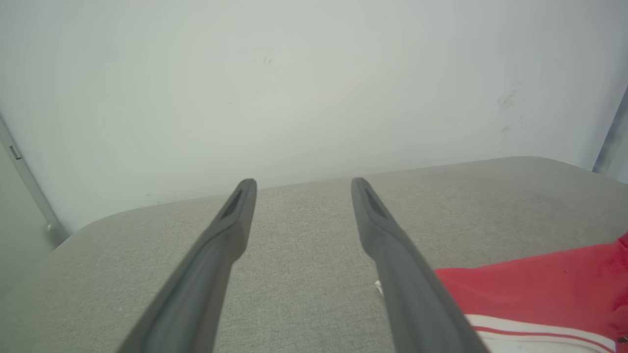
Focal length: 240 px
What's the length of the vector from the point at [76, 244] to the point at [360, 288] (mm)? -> approx 458 mm
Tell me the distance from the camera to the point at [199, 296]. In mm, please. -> The camera is 60 mm from the point at [199, 296].
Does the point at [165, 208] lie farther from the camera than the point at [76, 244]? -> yes
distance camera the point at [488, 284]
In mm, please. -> 248 mm or so.
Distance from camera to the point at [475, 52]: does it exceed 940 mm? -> no
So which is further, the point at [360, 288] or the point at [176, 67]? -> Probably the point at [176, 67].
